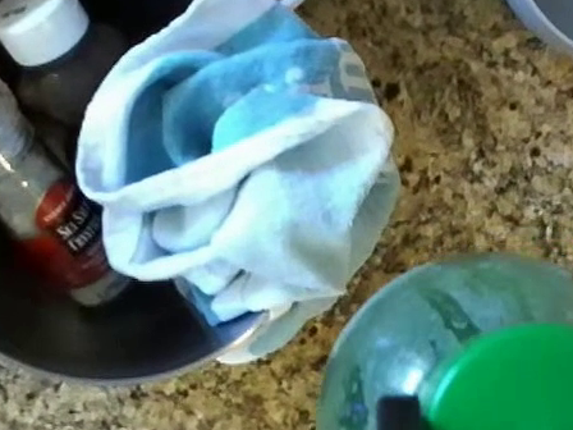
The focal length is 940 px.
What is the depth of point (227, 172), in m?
0.40
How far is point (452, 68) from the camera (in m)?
0.60
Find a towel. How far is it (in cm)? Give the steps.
Position in the image: (239, 181)
Edges: (143, 279), (345, 43)
Size in the image = sqrt((345 - 143)^2 + (279 - 43)^2) = 311 px
Physical size ≈ 14.6 cm
Distance = focal length * physical size / size in the image = 940 * 14.6 / 311 = 44.1 cm
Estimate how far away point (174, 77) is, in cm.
43.1
